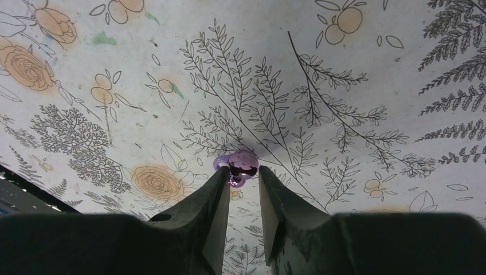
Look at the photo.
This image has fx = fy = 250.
Straight-line distance, gripper fingertips to the purple earbud?

The fingertips are 7 mm from the purple earbud.

